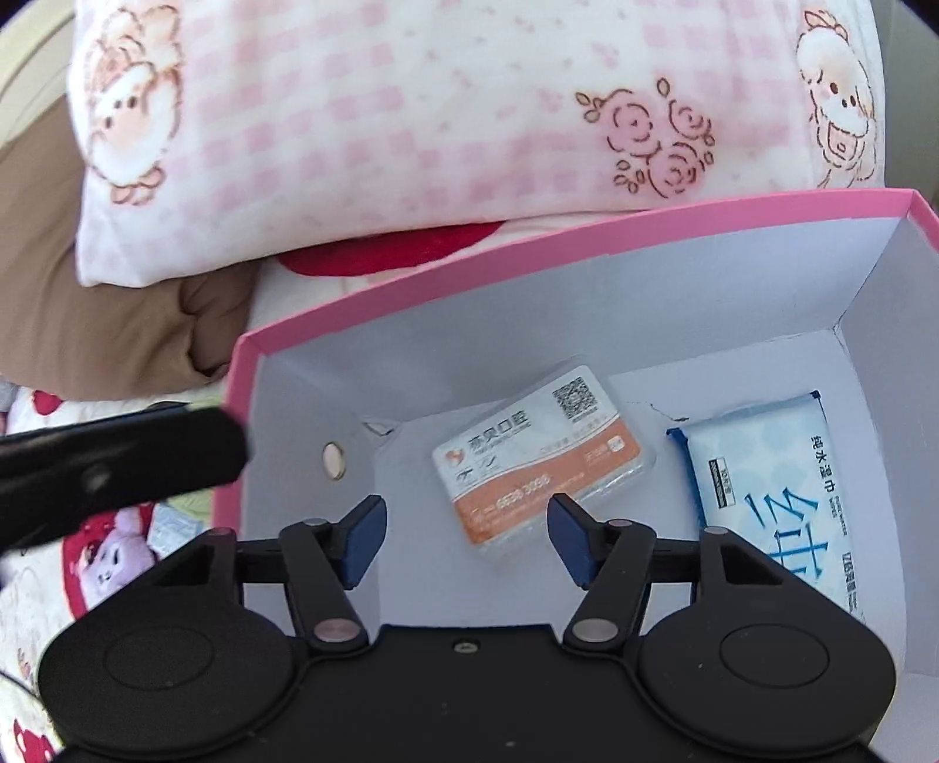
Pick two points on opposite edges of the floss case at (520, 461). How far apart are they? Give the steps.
Real span ~ 8.0 cm
Edges: (450, 497), (620, 412)
Apparent span = sqrt((620 - 450)**2 + (497 - 412)**2) = 190 px
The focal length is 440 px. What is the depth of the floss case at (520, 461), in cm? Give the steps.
Depth = focal length * real span / apparent span = 440 * 8.0 / 190 = 18.5 cm
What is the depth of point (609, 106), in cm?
19.2
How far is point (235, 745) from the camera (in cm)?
3.3
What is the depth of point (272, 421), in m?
0.16
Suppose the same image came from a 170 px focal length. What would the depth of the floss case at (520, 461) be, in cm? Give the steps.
Depth = focal length * real span / apparent span = 170 * 8.0 / 190 = 7.2 cm
